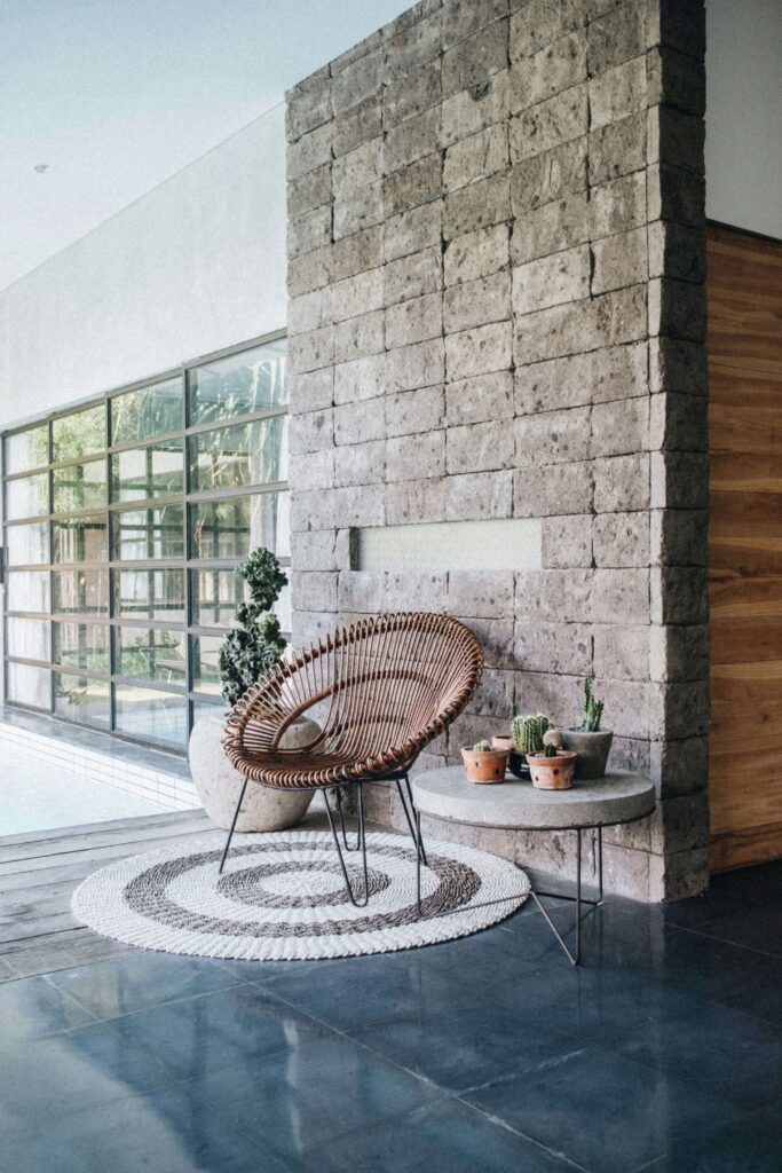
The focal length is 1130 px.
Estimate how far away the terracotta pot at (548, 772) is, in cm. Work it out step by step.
Endpoints: (526, 759), (576, 759)
True size ≈ 13.5 cm
Apparent size = 576 - 526 = 50 px
Depth = focal length * true size / apparent size = 1130 * 13.5 / 50 = 305.1 cm
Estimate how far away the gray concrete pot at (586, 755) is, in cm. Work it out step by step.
Endpoints: (581, 729), (581, 781)
True size ≈ 14.6 cm
Apparent size = 781 - 729 = 52 px
Depth = focal length * true size / apparent size = 1130 * 14.6 / 52 = 317.3 cm
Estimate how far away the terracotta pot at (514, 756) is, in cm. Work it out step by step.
Endpoints: (497, 735), (527, 779)
True size ≈ 15.4 cm
Apparent size = sqrt((527 - 497)^2 + (779 - 735)^2) = 53 px
Depth = focal length * true size / apparent size = 1130 * 15.4 / 53 = 328.3 cm
